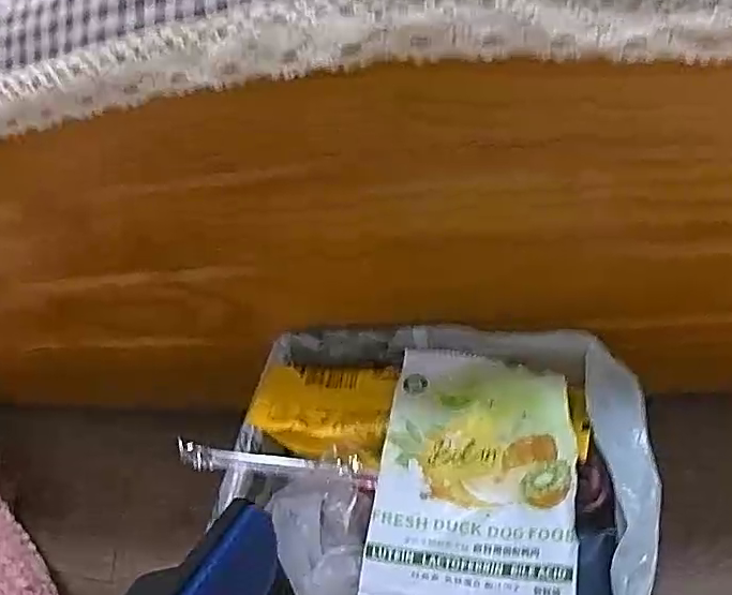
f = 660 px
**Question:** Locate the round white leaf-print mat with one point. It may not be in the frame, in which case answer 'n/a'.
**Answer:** n/a

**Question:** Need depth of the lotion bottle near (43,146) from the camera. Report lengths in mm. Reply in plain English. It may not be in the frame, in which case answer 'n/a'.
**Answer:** n/a

**Question:** Would you say the surface at (50,347) is behind the yellow wrapper near (311,404), depth-wise, from the camera's view? It may not be in the frame, in which case answer 'n/a'.
**Answer:** yes

